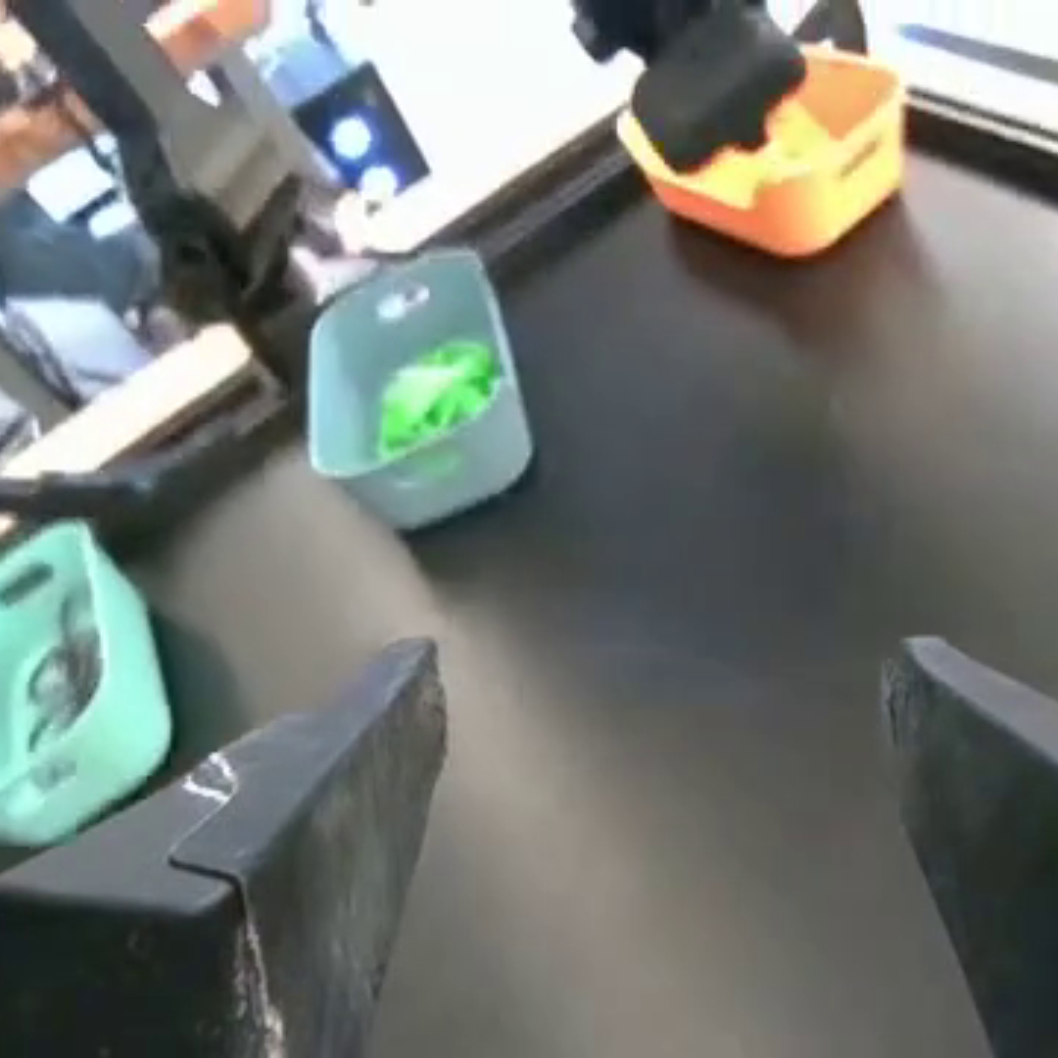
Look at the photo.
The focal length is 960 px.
**I need the width of the light teal basket at pixel [421, 307]. Round it.**
Approx. 11 cm.

**Give an estimate of the distance between the orange basket at pixel [792, 192] and the light teal basket at pixel [421, 307]. Round it.**
Approx. 22 cm.

